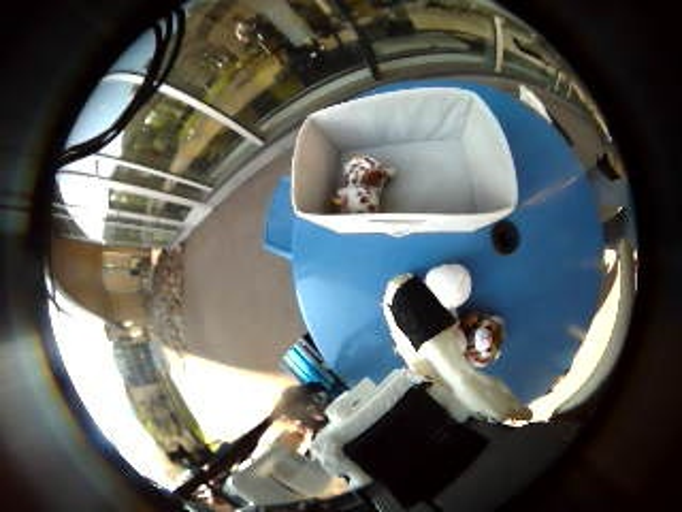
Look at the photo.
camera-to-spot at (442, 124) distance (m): 0.24
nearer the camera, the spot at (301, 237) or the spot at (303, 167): spot at (303, 167)
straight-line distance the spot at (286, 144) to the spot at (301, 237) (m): 1.55
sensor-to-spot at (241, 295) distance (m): 1.67
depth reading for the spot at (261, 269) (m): 1.55
